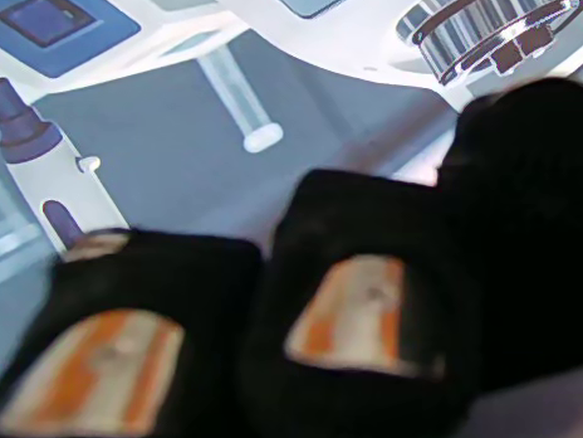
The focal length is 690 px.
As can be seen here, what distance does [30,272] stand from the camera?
581 mm

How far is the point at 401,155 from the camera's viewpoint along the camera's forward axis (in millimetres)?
709

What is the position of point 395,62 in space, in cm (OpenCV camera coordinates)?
(11.0, -16.6, 71.4)

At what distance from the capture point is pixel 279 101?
0.658 meters

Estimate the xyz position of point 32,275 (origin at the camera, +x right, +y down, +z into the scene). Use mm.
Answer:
(-187, 40, 582)

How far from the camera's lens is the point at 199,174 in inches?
24.68

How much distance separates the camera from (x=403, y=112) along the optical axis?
28.11 inches

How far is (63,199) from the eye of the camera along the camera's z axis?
1.930 feet

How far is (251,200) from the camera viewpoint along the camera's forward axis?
0.642 m

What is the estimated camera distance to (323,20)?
682 mm

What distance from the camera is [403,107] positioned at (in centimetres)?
71.5
